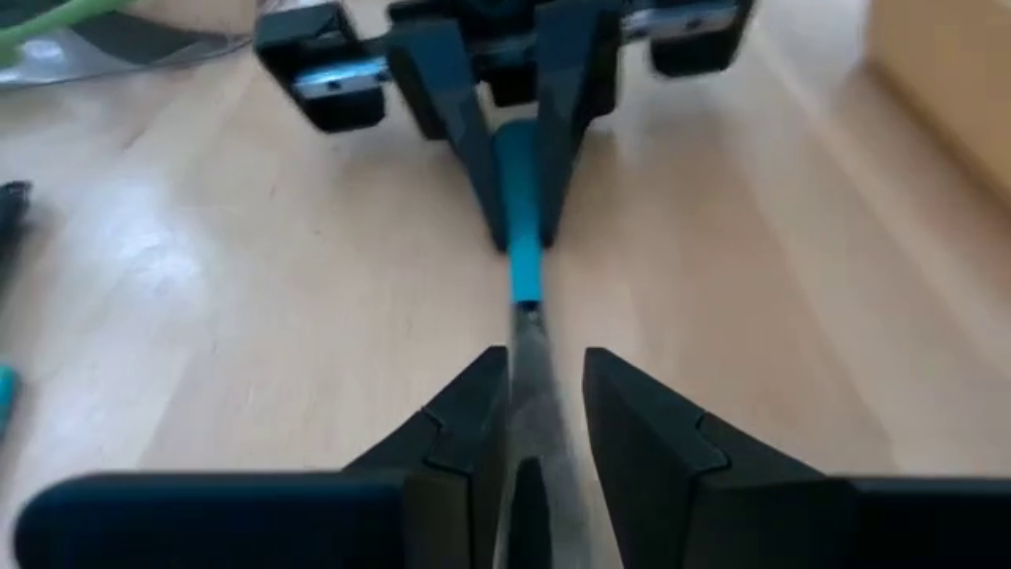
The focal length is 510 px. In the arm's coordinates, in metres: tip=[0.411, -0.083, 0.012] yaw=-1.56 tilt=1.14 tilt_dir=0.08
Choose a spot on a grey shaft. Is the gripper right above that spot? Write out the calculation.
Grey shaft: at (529, 356)
Going straight down, the gripper lands at: (558, 430)
Error right in the picture: about -0.007 m
Error up in the picture: about 0.022 m
Picture right, in the arm's axes = (cos(yaw), sin(yaw)) = (cos(-1.56), sin(-1.56)) = (0.011, -1.000)
Picture up, in the arm's axes = (-sin(yaw), cos(yaw)) = (1.000, 0.011)
Move = error right * picture right + error up * picture up = -0.007 * (0.011, -1.000) + 0.022 * (1.000, 0.011) = (0.022, 0.007) m
Target = tip + move = (0.411, -0.083) + (0.022, 0.007) = (0.433, -0.076) m
Length of the move = sqrt(0.022^2 + 0.007^2) = 0.023 m
Lined up (within 0.02 m)? 0.023 >= 0.02, so no
